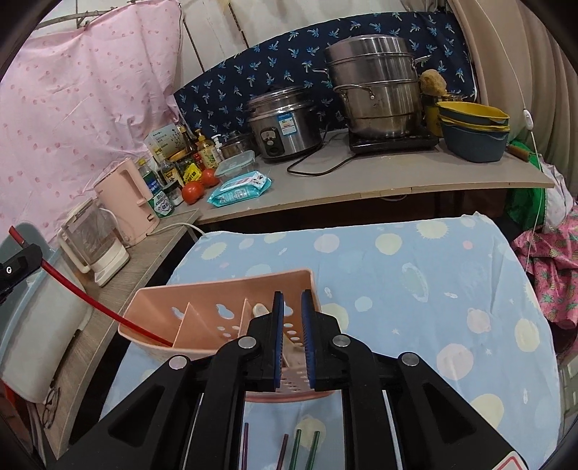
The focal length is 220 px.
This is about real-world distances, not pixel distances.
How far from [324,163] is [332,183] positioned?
6.40 inches

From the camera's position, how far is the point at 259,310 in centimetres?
18.9

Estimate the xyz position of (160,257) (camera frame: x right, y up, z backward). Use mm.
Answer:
(-314, -36, -475)

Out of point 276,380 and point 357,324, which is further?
point 357,324

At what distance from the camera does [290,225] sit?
58.4 cm

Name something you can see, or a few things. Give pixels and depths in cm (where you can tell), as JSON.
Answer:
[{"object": "pink slotted utensil holder", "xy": [217, 307], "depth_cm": 19.7}, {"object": "red chopstick", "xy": [90, 300]}]

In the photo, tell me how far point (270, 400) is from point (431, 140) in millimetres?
717

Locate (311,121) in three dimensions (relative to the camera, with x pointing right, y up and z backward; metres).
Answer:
(0.078, 0.439, -0.723)

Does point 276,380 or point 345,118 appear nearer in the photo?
point 276,380

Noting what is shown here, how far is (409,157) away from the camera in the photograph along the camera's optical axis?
54.1cm

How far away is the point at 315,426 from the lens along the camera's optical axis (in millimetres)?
176

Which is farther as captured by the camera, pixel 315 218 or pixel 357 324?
pixel 315 218

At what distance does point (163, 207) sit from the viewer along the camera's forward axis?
72.8 cm

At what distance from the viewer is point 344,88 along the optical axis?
1.693 ft

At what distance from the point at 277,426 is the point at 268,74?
3.710ft

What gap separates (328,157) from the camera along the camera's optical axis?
2.246 ft

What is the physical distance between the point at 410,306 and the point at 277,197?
40.7 centimetres

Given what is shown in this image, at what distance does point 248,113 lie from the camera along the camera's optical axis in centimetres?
72.7
